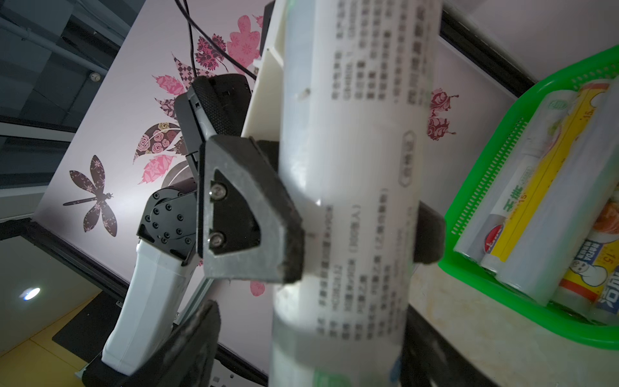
the green basket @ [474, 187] offset from gripper (L/R) (cm):
31.5 to the right
the green basket along-axis offset from fingertips (cm):
29.6
